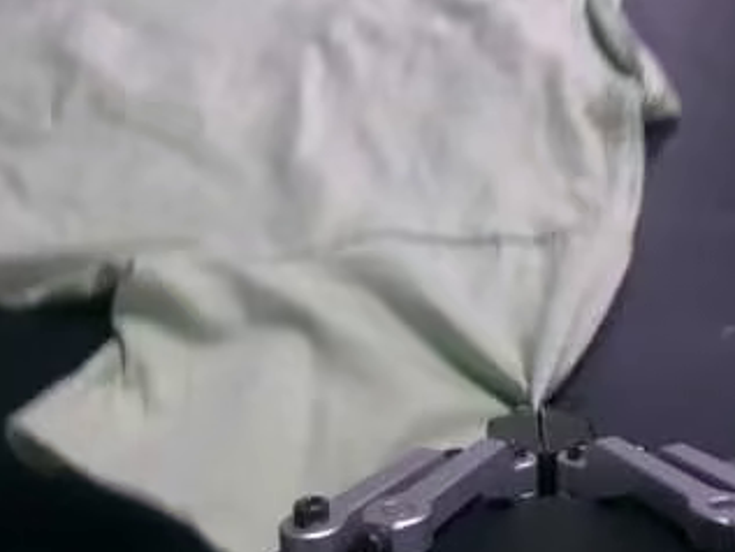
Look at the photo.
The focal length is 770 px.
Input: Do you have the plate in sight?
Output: no
